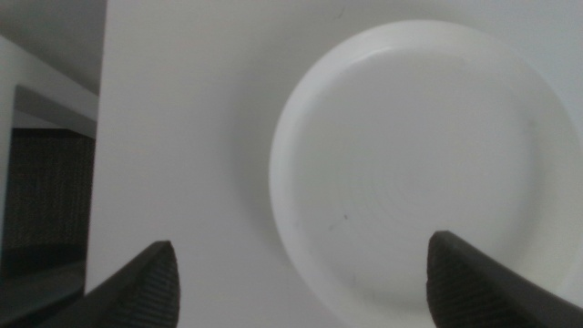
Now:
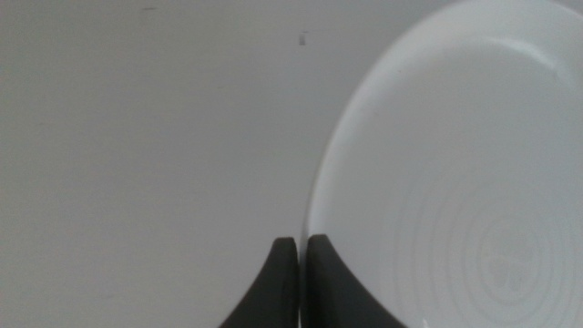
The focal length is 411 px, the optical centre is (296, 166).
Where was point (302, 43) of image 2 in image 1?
out of view
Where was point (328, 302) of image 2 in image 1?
on the gripper
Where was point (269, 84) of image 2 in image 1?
out of view
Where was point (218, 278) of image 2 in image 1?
out of view
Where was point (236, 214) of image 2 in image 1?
out of view
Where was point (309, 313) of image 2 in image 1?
on the gripper
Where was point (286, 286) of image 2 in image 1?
on the gripper
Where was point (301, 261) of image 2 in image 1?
on the gripper
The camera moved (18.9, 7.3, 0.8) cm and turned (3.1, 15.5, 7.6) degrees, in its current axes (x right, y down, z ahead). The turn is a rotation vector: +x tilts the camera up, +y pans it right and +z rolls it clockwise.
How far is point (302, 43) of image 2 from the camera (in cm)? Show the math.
Same point in image 1: out of view, so can't triangulate
Estimated depth ≈ 32.2 cm
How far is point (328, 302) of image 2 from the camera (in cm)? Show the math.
Same point in image 1: it moves with the camera, so can't triangulate
Estimated depth ≈ 8.1 cm
